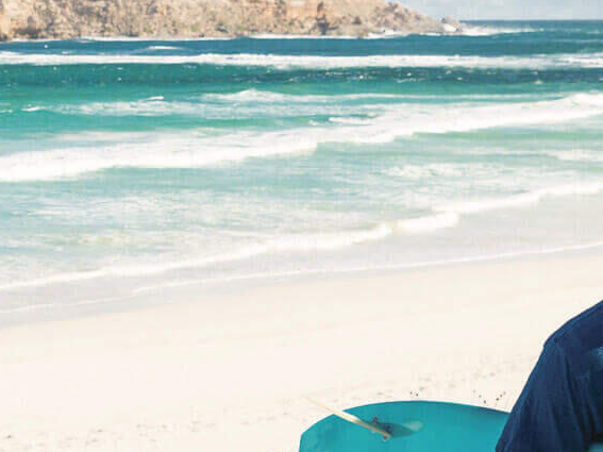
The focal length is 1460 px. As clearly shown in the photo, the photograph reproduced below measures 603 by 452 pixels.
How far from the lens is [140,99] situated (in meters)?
48.9

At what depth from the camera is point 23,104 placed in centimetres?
4669

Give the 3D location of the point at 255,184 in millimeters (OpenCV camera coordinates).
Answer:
(-736, -669, 23548)

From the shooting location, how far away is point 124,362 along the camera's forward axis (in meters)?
11.4

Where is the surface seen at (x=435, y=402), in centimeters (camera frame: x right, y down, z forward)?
(26, 34, 279)

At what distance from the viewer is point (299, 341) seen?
39.7 ft

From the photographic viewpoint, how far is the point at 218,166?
2621cm

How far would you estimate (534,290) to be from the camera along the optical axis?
14.1 meters

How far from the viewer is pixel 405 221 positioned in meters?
19.3

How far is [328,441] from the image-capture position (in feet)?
10.2

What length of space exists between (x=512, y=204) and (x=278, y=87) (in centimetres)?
3644

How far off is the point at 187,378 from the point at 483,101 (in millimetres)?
36812

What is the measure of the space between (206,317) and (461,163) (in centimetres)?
1415

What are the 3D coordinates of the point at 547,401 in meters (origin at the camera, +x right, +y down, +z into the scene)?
(0.35, 0.25, 2.07)

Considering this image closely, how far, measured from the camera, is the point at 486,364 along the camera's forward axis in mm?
11153
